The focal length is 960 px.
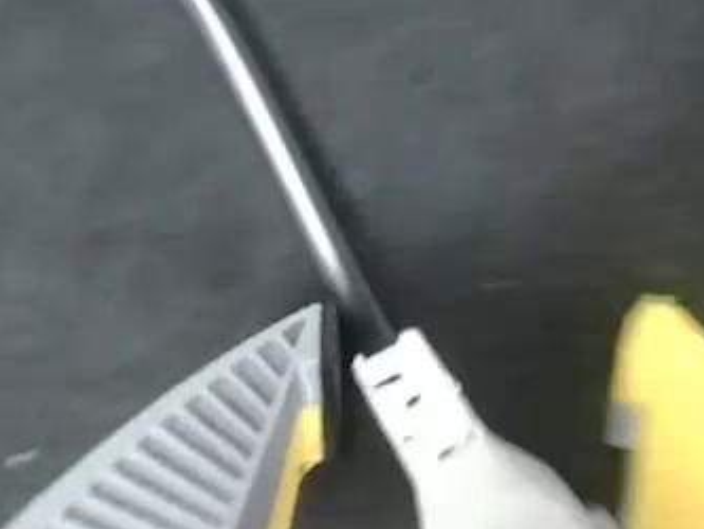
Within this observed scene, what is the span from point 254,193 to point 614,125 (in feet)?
0.11

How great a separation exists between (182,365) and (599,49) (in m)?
0.05

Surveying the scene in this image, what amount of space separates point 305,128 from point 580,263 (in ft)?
0.10

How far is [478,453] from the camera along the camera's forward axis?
9.6 cm

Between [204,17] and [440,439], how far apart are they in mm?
46

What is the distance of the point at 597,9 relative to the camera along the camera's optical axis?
84mm

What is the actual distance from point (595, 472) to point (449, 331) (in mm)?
21

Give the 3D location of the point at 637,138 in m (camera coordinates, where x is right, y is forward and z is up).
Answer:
(0.027, 0.088, 0.012)

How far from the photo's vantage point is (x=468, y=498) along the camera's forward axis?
9.6 cm

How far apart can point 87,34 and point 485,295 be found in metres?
0.04

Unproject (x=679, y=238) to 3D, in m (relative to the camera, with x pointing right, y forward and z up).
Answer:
(0.031, 0.091, 0.003)

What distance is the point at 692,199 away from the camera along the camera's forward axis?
0.296 feet

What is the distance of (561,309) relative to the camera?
0.09m

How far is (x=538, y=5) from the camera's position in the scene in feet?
0.28

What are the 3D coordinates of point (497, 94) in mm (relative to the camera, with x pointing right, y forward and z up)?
(13, 87, 16)

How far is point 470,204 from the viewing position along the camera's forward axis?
3.58 inches

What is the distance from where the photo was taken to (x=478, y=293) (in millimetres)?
94

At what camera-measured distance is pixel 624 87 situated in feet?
0.28
